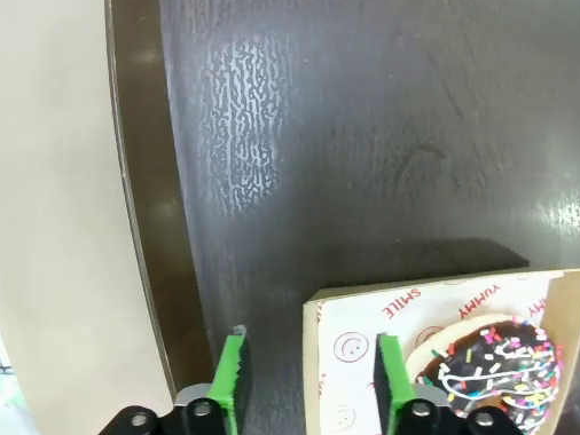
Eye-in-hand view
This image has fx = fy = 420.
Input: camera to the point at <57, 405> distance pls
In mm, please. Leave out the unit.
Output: 434
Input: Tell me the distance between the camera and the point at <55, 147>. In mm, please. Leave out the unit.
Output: 382
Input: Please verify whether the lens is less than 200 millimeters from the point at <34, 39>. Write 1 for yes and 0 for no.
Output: 0
